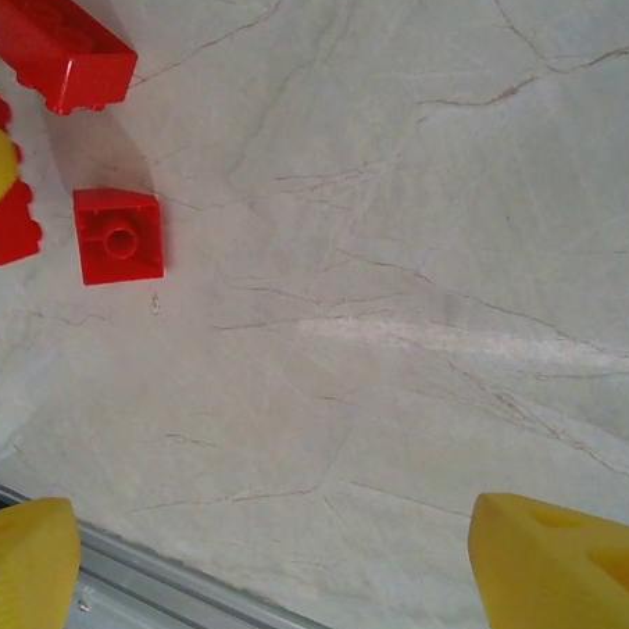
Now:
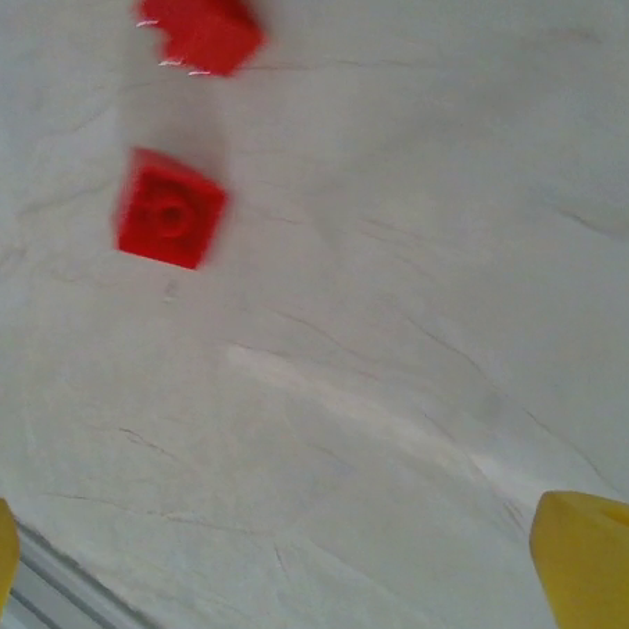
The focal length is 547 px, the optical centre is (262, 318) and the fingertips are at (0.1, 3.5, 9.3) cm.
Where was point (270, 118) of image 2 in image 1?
[166, 121]
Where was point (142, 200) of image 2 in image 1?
[88, 236]
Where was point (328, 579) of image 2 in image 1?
[377, 513]
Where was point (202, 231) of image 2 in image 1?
[152, 241]
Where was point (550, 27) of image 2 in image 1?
out of view
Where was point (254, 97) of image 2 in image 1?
[147, 109]
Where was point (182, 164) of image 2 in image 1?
[112, 191]
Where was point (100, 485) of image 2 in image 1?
[171, 489]
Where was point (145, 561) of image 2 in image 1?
[231, 544]
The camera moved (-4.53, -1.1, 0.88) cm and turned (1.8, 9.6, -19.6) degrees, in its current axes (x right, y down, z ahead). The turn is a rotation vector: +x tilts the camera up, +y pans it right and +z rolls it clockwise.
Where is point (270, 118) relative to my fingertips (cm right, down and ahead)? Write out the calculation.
In image 1: (166, 121)
Lens distortion: small
With the camera's turn undone = (166, 121) rotated by (-1.8, -9.6, 19.6) degrees = (143, 97)
Parallax in x = 143 - 270 = -127 px
Pixels from centre = 143 - 262 = -119 px
Depth = (focal length * move right - pixels from centre * move ahead) / parallax = (547 * (-4.53) - (-119) * 0.88) / (-127) = (-2477.91 - (-104.72)) / (-127) = -2373.19 / (-127) = 18.7 cm
Right of the camera = (x - centre x) * depth / focal length = (270 - 262) * 18.7 / 547 = 0.3 cm
Down from the camera = (y - centre y) * depth / focal length = (118 - 318) * 18.7 / 547 = -6.8 cm
Offset = (right, down, depth) - fingertips = (0.3, -6.8, 18.7) - (0.1, 3.5, 9.3) = (0.2, -10.3, 9.4) cm
If I closed now, would that point be between the fingertips? no
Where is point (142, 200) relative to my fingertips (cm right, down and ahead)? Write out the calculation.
In image 1: (88, 236)
Lens distortion: small
With the camera's turn undone = (88, 236) rotated by (-1.8, -9.6, 19.6) degrees = (22, 176)
Parallax in x = 22 - 142 = -120 px
Pixels from centre = 22 - 262 = -240 px
Depth = (focal length * move right - pixels from centre * move ahead) / parallax = (547 * (-4.53) - (-240) * 0.88) / (-120) = (-2477.91 - (-211.2)) / (-120) = -2266.71 / (-120) = 18.9 cm
Right of the camera = (x - centre x) * depth / focal length = (142 - 262) * 18.9 / 547 = -4.1 cm
Down from the camera = (y - centre y) * depth / focal length = (200 - 318) * 18.9 / 547 = -4.1 cm
Offset = (right, down, depth) - fingertips = (-4.1, -4.1, 18.9) - (0.1, 3.5, 9.3) = (-4.2, -7.6, 9.6) cm
If I closed now, would that point be between the fingertips? no
